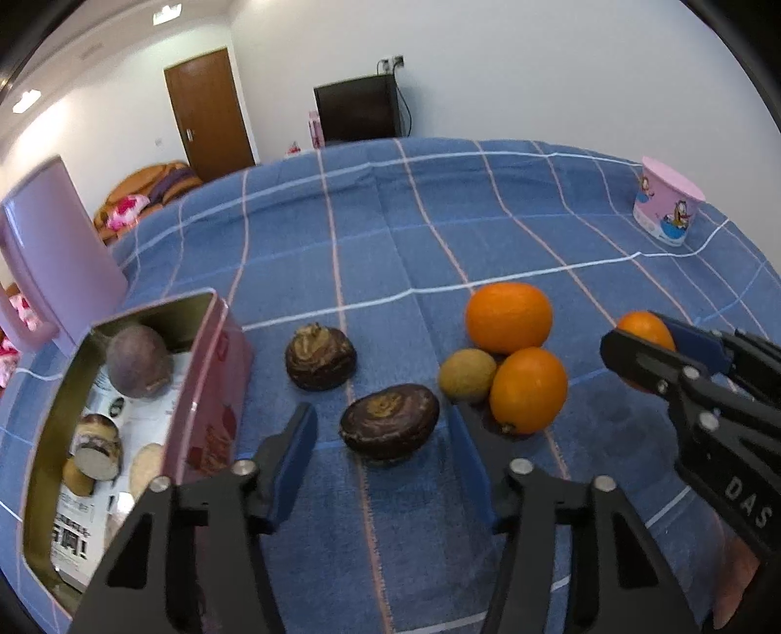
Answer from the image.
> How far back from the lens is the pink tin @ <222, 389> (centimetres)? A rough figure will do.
roughly 13 centimetres
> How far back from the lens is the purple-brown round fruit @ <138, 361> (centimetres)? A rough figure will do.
roughly 14 centimetres
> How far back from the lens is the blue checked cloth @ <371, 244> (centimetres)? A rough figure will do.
roughly 25 centimetres
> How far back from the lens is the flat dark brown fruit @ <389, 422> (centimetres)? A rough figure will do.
roughly 11 centimetres
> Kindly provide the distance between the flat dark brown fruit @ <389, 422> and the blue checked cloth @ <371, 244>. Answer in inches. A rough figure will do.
roughly 7 inches
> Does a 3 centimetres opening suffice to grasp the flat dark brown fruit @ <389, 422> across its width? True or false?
false
